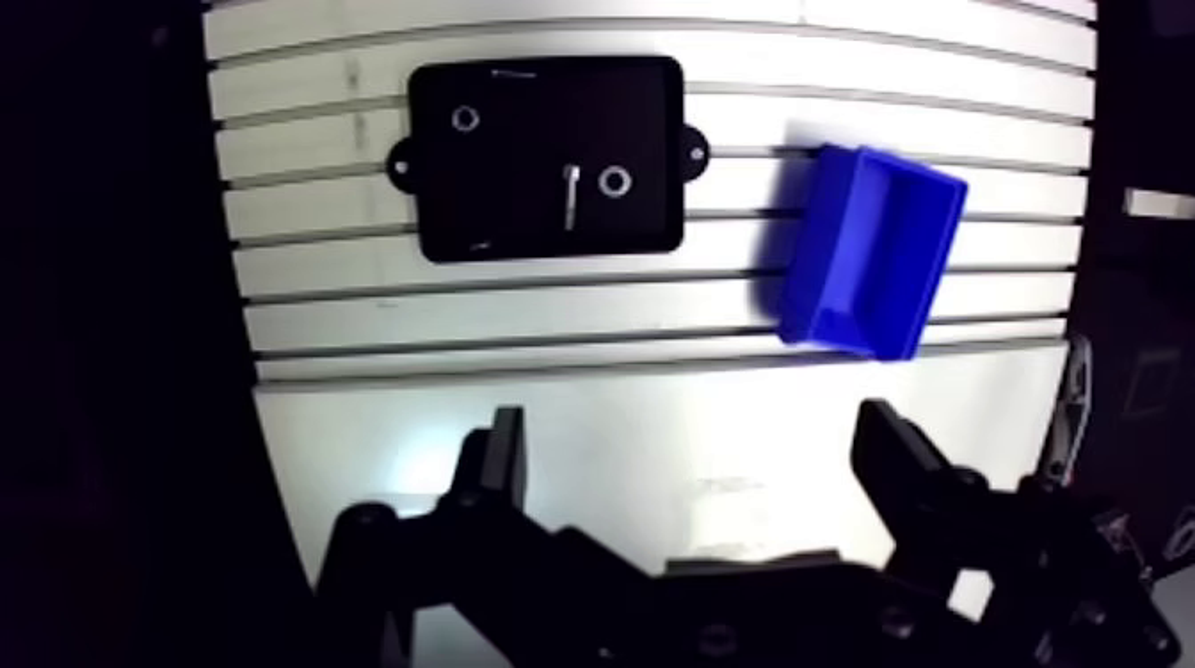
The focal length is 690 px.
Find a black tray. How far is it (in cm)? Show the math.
Pixel: (541, 107)
Edges: (386, 165), (706, 149)
Span in the image = sqrt((706 - 386)^2 + (165 - 149)^2) = 320 px
Actual span ≈ 24.0 cm
Distance from the camera = focal length * actual span / span in the image = 690 * 24.0 / 320 = 51.8 cm
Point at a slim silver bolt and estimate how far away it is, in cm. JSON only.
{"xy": [569, 194], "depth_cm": 50.1}
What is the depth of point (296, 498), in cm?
58.9
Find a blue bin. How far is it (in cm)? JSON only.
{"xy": [870, 251], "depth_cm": 53.9}
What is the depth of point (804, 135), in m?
0.501
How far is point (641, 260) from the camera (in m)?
0.537
